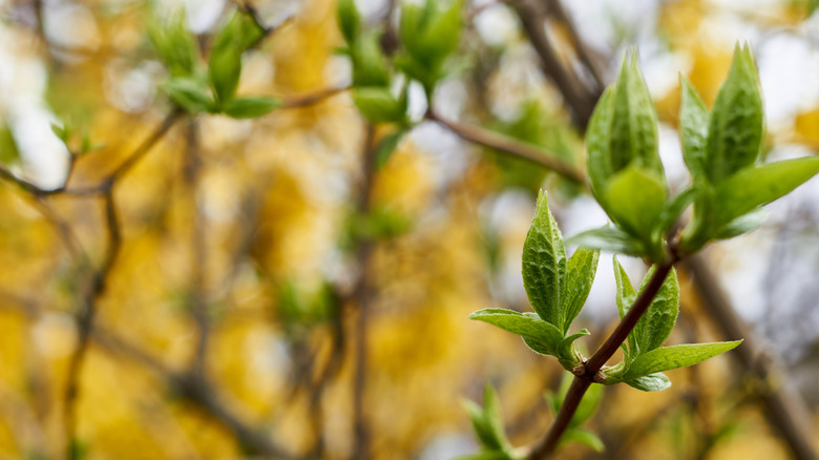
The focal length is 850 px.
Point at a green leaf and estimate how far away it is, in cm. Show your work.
Pixel: (735, 120)
Endpoints: (723, 180), (748, 46)
Size in pixels = √((748 − 723)² + (180 − 46)²) = 136 px
Real size ≈ 2.1 cm
Depth = focal length × real size ÷ size in pixels = 850 × 2.1 ÷ 136 = 13.1 cm
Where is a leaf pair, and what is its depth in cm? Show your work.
Pixel: (627, 167)
Endpoints: (625, 58), (633, 253)
Size in pixels = √((633 − 625)² + (253 − 58)²) = 195 px
Real size ≈ 3.0 cm
Depth = focal length × real size ÷ size in pixels = 850 × 3.0 ÷ 195 = 13.1 cm
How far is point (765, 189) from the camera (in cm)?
12.4
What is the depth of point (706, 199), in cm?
12.7
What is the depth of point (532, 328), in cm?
14.1
